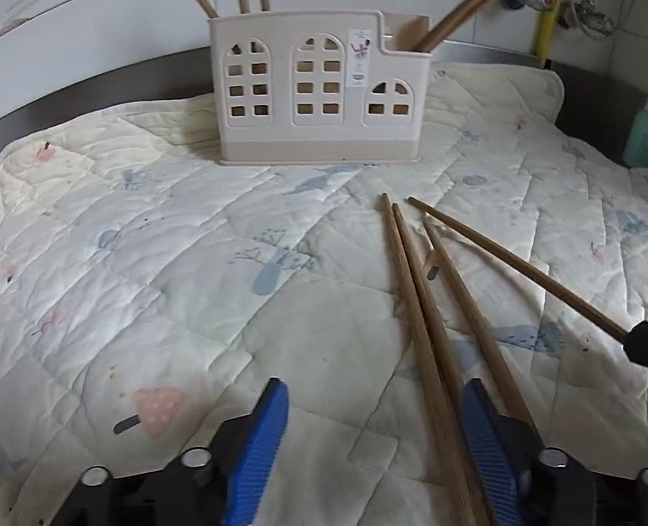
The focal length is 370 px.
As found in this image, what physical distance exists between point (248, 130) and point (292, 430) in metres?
0.268

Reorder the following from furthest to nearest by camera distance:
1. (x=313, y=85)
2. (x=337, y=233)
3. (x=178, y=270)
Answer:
(x=313, y=85) > (x=337, y=233) > (x=178, y=270)

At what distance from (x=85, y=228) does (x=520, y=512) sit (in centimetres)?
33.4

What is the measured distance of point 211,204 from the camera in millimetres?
276

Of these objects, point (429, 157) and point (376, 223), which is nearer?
point (376, 223)

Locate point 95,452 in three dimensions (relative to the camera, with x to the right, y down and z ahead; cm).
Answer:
(-10.4, 7.8, 12.2)

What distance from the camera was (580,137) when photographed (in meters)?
0.514

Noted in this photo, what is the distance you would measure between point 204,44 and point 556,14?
0.492 m

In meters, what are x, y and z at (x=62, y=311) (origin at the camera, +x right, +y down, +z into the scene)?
(-0.170, 0.026, 0.190)

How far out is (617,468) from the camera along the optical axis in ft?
0.327

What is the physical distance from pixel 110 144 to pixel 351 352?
0.358m

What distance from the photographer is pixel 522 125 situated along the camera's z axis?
451 mm

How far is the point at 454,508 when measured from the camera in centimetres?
10.4

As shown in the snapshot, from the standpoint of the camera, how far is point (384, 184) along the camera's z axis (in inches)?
11.57

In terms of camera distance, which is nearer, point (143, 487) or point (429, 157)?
point (143, 487)

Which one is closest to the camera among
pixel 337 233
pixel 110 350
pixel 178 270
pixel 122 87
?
pixel 110 350

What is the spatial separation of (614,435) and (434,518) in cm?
9.4

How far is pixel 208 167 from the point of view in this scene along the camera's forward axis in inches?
13.26

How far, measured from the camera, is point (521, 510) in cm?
5.4

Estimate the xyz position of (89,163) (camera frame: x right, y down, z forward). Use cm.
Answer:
(-27.0, -11.6, 34.5)

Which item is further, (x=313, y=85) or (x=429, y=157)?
(x=429, y=157)

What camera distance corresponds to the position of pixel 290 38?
0.262m
